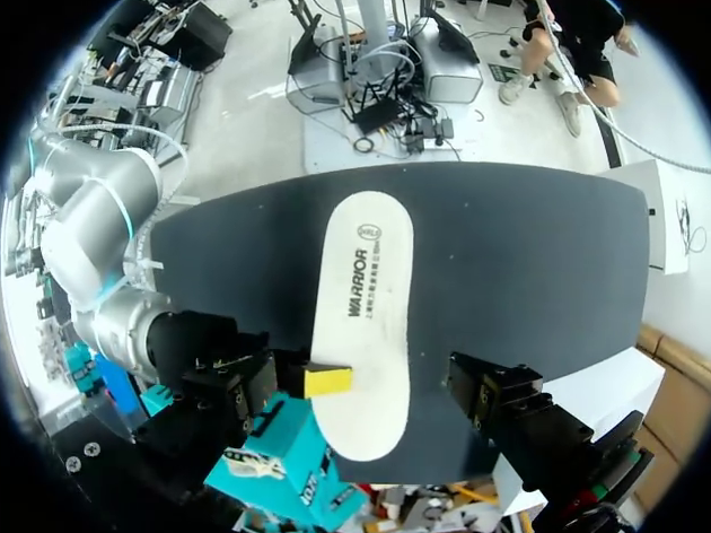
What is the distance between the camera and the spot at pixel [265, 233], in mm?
Somewhere near 360 mm.
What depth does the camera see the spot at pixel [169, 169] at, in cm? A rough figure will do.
Around 125 cm.
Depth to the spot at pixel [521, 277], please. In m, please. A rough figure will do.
Its depth is about 0.29 m.
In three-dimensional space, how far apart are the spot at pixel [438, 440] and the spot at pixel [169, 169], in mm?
They're about 2067 mm apart.
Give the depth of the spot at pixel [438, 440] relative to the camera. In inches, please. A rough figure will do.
The depth is 14 in.
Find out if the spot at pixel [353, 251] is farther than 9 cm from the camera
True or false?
True.
